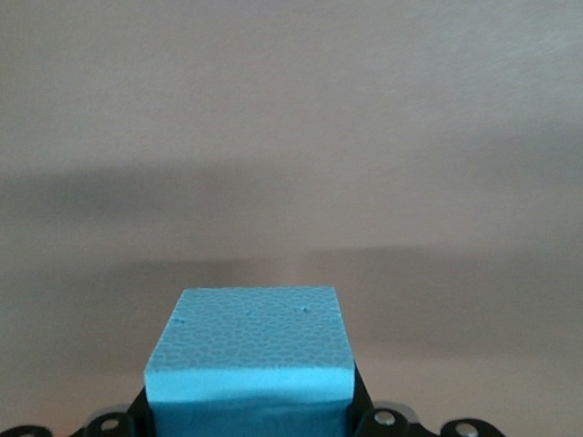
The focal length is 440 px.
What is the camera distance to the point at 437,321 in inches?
10.46

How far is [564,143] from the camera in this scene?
0.784 ft

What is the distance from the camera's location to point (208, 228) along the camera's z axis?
0.260m

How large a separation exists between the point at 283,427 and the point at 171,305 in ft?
0.551

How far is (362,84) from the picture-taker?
0.778 ft

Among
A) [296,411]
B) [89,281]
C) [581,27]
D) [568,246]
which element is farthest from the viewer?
[89,281]

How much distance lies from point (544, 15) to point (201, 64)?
18.2 cm

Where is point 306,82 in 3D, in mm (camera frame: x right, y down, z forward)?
(8, -74, 239)

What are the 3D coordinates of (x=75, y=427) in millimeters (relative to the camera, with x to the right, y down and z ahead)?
(-149, 144, 297)

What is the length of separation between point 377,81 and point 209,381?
181 mm

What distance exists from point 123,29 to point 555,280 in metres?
0.285

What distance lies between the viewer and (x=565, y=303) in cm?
25.9

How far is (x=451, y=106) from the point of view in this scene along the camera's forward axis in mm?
238

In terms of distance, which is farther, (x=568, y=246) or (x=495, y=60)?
(x=568, y=246)

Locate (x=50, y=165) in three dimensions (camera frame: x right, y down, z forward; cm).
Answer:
(-14.3, -3.2, 25.6)

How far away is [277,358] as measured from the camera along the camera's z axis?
12.3 centimetres

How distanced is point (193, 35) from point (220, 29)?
0.015 meters

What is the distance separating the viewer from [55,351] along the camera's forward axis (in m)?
0.284

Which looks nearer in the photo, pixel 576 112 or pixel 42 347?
pixel 576 112

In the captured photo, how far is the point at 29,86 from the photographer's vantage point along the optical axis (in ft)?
0.808

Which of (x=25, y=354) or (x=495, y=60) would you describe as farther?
(x=25, y=354)

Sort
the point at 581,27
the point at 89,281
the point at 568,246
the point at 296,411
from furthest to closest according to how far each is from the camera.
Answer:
the point at 89,281, the point at 568,246, the point at 581,27, the point at 296,411

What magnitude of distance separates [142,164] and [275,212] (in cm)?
8.2
